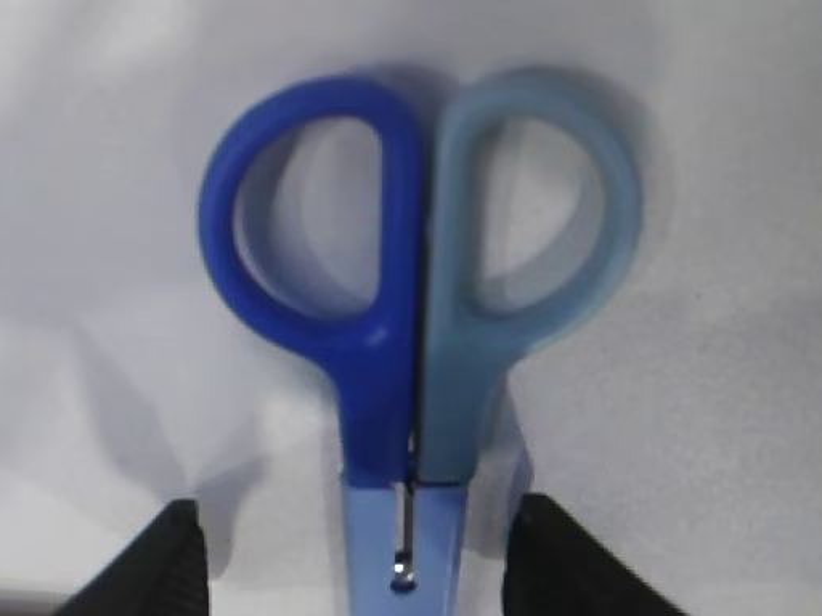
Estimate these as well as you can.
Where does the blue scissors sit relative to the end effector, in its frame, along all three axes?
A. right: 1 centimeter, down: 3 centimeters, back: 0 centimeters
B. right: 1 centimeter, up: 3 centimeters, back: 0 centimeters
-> B
